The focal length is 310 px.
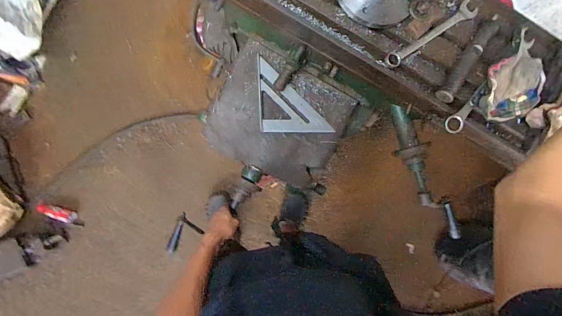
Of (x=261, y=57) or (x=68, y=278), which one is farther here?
(x=68, y=278)

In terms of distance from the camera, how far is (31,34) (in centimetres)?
120.7

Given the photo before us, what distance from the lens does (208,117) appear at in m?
0.72

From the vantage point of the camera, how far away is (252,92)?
2.308ft

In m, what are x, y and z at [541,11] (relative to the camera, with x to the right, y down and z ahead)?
(1.140, -0.640, 1.363)

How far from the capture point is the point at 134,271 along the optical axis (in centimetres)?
147.9

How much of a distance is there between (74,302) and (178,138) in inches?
34.37

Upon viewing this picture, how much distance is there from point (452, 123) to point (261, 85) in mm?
406

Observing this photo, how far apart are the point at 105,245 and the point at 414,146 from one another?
1.40 meters

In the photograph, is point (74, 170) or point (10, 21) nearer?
point (10, 21)

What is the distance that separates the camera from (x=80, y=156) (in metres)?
1.36

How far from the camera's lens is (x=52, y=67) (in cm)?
141.4

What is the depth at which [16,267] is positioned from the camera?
1.29 meters

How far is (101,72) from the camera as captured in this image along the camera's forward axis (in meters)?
1.49

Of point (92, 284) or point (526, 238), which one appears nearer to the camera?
point (526, 238)

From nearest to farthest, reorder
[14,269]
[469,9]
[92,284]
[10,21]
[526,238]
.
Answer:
1. [526,238]
2. [469,9]
3. [10,21]
4. [14,269]
5. [92,284]

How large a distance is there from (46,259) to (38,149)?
49.1 cm

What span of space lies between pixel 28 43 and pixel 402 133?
1.42 meters

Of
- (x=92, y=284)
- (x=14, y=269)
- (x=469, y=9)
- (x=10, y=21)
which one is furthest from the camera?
(x=92, y=284)

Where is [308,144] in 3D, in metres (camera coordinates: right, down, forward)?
(0.063, -0.031, 0.725)

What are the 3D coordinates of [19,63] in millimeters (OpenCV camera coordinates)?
(-1118, -405, 1334)

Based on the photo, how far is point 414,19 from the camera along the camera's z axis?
57.9 centimetres

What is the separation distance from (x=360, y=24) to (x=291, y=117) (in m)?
0.24
